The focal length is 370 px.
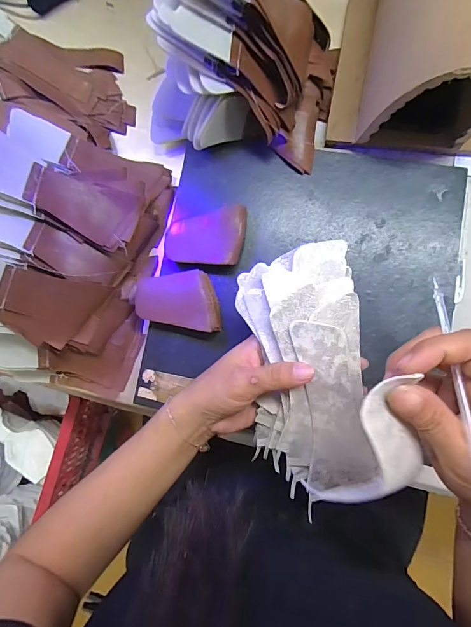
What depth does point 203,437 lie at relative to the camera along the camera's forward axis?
33.1 centimetres

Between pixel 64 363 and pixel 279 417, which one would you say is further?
pixel 64 363

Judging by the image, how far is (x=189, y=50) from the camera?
32.4cm

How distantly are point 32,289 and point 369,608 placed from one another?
36.4cm

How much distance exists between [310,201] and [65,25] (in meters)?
0.383

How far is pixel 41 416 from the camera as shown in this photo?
0.777 metres

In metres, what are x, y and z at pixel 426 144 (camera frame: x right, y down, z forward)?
(0.209, -0.186, 0.409)

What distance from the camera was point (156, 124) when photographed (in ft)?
1.365

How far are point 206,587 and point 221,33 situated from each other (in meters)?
0.407

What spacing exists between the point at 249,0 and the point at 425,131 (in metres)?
0.226

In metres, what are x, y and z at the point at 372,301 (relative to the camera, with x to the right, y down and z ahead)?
(0.141, -0.012, 0.385)

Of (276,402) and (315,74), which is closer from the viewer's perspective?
(276,402)

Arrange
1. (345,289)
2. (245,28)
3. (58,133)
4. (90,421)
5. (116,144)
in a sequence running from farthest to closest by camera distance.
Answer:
(90,421) > (116,144) > (58,133) > (245,28) > (345,289)

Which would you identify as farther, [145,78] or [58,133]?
[145,78]

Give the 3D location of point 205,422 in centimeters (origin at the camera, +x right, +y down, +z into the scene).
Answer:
(-2.5, 9.2, 31.6)

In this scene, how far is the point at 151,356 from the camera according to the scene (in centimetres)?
40.4

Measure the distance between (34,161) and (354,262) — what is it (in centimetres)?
32.7

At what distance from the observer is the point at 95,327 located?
398mm

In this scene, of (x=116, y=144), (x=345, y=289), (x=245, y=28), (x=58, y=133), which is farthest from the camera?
(x=116, y=144)

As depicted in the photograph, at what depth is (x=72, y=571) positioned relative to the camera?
1.010ft

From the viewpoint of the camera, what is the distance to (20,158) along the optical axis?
0.347 m

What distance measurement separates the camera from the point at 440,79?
0.303 m

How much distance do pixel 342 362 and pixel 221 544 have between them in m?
0.150
